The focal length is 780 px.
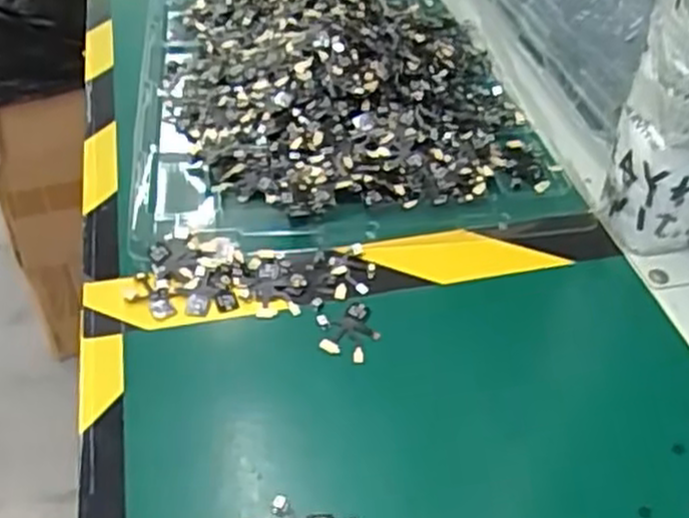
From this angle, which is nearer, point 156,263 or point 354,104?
point 156,263

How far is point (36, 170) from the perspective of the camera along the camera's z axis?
104.4 centimetres

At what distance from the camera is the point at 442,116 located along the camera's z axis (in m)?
0.529

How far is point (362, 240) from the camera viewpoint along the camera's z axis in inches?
17.74

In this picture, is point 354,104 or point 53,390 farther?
point 53,390

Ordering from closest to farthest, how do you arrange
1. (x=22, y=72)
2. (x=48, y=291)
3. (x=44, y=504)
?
(x=22, y=72) → (x=44, y=504) → (x=48, y=291)

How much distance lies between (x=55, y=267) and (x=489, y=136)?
909 millimetres

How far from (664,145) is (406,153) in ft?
0.496

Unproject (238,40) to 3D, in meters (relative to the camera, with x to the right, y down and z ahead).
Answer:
(-0.080, -0.166, 0.586)

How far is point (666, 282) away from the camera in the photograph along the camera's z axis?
0.444 m

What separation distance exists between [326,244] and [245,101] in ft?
0.461

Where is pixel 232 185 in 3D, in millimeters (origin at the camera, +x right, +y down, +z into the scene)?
(-69, -45, 478)

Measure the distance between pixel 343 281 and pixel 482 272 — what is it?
7.9cm

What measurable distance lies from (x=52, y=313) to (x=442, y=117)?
3.268 feet

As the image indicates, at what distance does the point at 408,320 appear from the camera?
412 mm

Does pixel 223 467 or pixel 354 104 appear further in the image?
pixel 354 104

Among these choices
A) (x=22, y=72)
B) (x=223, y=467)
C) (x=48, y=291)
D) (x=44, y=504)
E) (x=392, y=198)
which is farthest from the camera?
(x=48, y=291)

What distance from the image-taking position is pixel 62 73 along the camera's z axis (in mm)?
984

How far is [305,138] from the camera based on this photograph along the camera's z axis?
19.78 inches

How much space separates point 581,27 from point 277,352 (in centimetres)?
35.9

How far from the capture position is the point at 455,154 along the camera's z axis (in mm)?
504

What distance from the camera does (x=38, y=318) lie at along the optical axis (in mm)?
1384

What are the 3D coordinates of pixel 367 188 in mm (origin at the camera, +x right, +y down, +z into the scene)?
(13, -43, 471)
